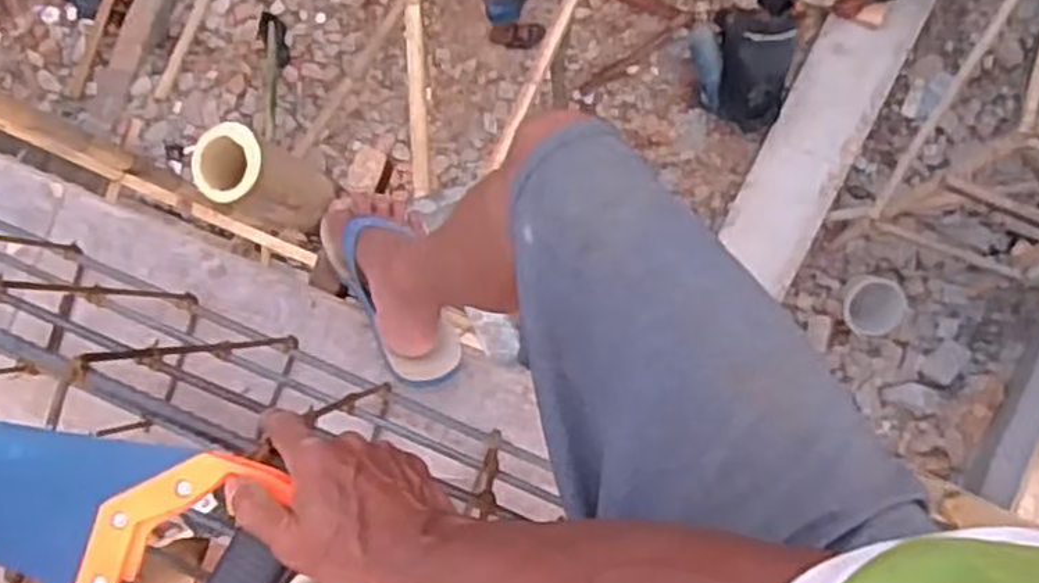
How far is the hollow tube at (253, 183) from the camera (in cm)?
98.7
